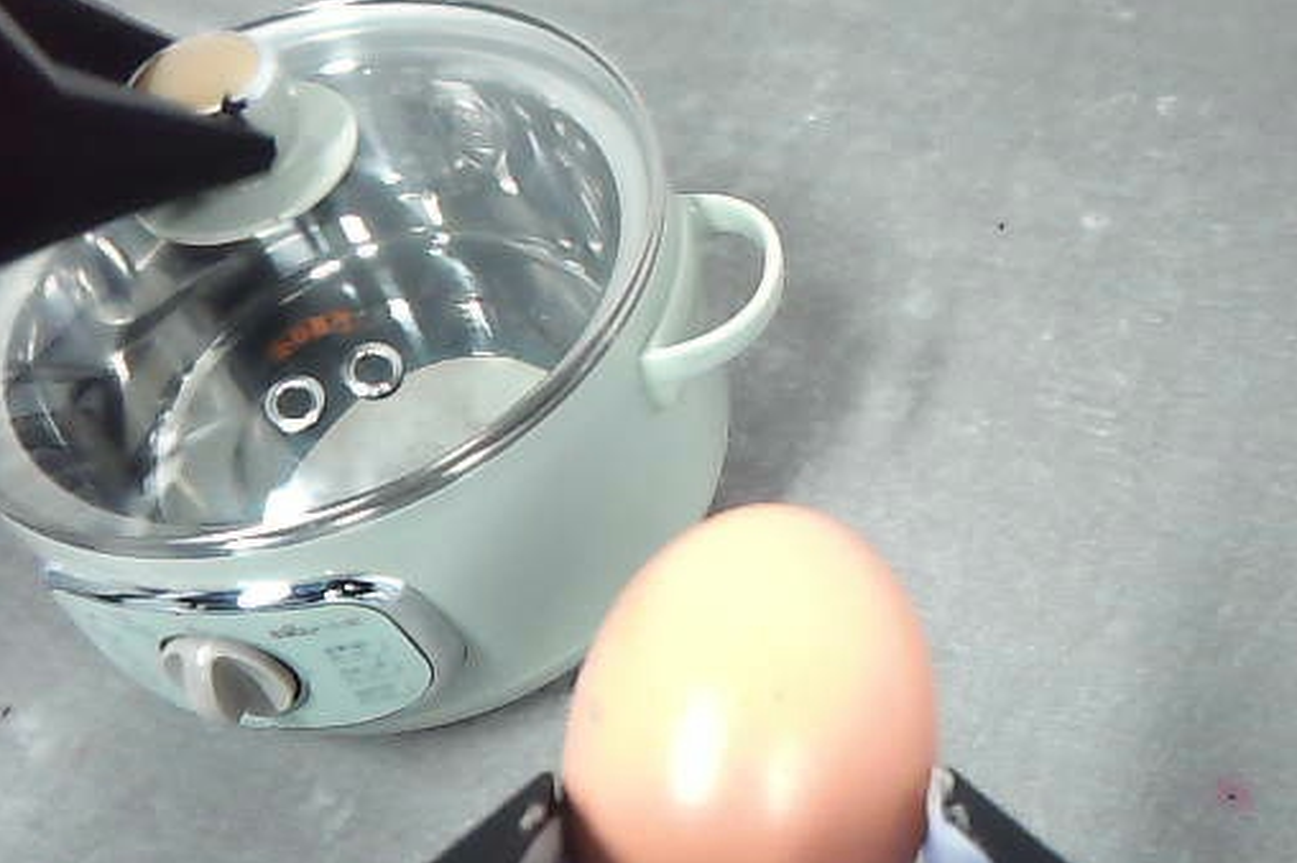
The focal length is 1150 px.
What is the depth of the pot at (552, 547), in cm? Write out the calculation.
Actual size ≈ 25.7 cm
Edge pixels: (123, 671), (542, 21)
Apparent size = √((542 - 123)² + (671 - 21)²) = 773 px
Depth = focal length × actual size / apparent size = 1150 × 25.7 / 773 = 38.2 cm
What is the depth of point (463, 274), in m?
0.456
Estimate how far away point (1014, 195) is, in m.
0.529
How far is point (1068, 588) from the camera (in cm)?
42.0
